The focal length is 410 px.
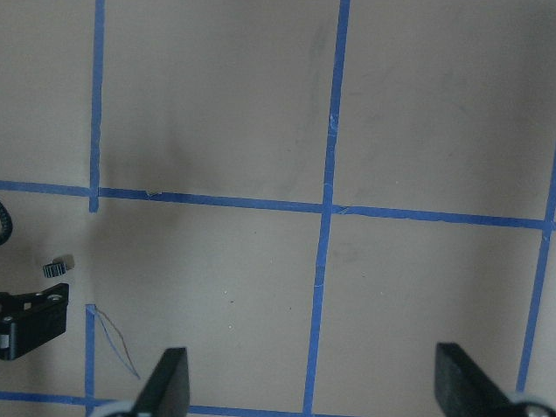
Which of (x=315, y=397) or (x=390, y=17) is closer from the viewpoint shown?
(x=390, y=17)

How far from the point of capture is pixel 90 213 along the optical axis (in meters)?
0.431

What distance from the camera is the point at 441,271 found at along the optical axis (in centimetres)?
44.0

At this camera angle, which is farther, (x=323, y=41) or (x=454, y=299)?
(x=454, y=299)

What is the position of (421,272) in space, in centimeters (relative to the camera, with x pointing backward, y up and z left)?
(-44.0, -6.9, -15.6)

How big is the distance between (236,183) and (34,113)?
0.718 ft

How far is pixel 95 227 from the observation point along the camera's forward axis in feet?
1.421

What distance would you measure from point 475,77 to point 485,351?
0.298 m

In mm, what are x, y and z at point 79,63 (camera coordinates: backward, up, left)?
(-410, 147, 200)

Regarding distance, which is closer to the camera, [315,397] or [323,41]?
[323,41]

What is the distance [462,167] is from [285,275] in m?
0.218

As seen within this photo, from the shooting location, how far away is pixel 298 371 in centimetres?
45.5

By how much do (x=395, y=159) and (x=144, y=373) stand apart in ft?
1.186

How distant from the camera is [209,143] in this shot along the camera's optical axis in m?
0.422

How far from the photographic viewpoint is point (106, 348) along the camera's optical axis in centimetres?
45.1

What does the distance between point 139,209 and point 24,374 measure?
0.234m

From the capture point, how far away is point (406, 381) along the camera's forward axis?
45.7 centimetres

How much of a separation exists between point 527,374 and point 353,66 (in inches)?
15.49

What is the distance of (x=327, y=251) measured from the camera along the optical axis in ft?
1.433

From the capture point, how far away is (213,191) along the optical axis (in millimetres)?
428

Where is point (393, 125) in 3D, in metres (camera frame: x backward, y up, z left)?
(-0.419, 0.086, -0.119)
